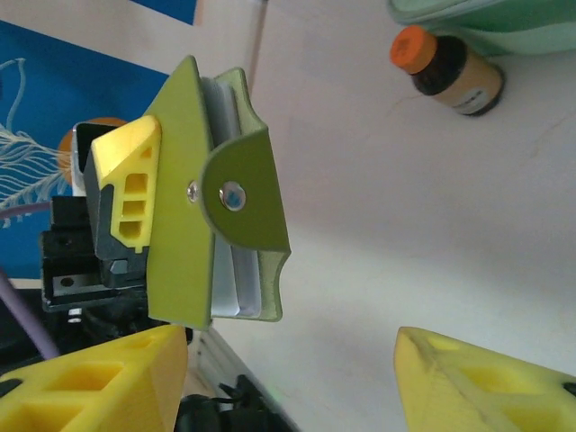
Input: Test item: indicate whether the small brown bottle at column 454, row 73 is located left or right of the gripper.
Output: Right.
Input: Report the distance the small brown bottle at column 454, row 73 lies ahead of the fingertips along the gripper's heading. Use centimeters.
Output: 20.2 cm in the pointing direction.
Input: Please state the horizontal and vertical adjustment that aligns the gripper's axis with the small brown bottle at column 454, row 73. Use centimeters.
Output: Move 11.7 cm to the right and 5.1 cm up.
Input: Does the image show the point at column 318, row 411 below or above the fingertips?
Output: In the image, the point at column 318, row 411 is below the fingertips.
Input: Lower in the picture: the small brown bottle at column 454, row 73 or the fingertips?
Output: The fingertips are lower in the picture.
